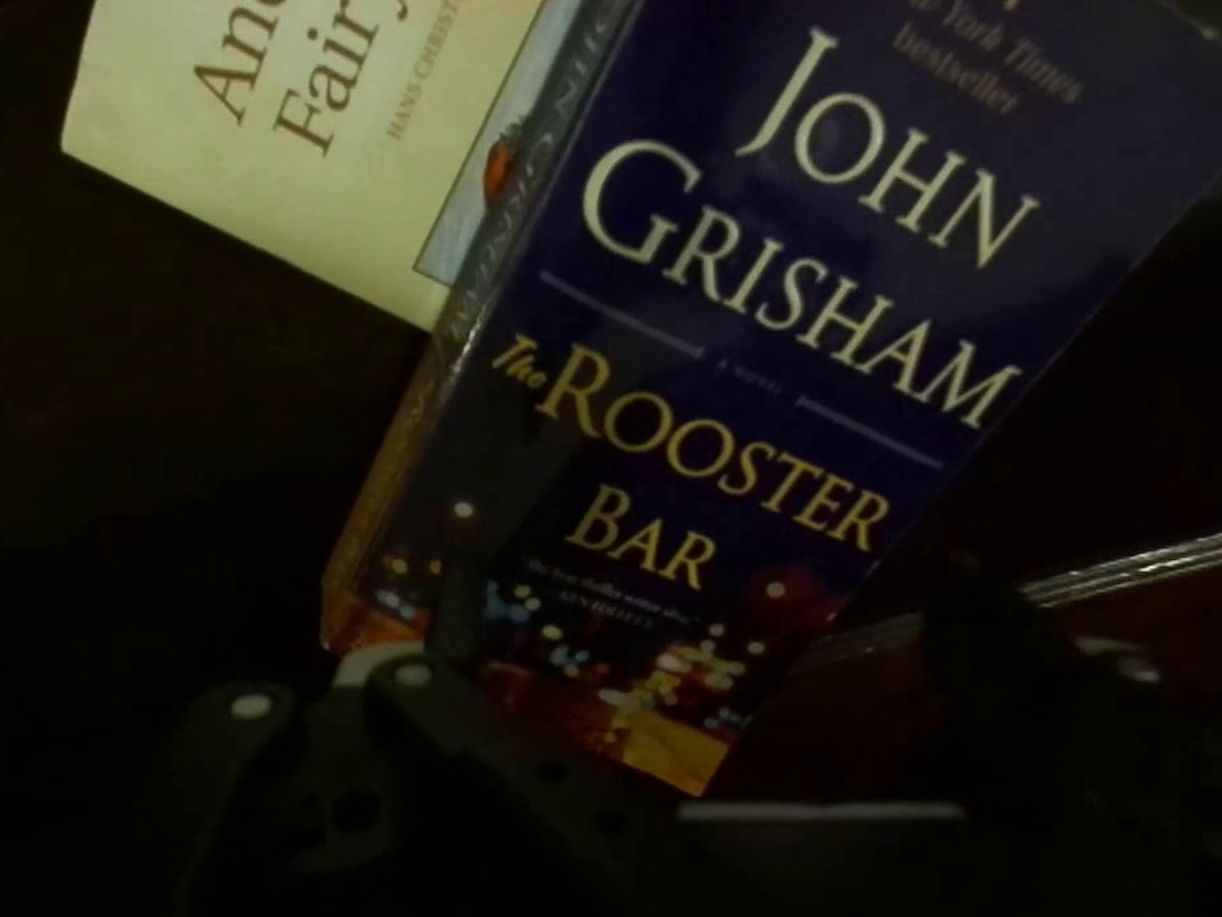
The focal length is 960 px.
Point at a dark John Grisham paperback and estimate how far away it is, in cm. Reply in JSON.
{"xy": [841, 194], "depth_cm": 16.8}
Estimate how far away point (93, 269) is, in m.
0.222
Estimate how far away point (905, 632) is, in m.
0.279
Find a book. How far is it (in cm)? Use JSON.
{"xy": [311, 120], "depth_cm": 19.2}
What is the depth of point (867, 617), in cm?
27.9
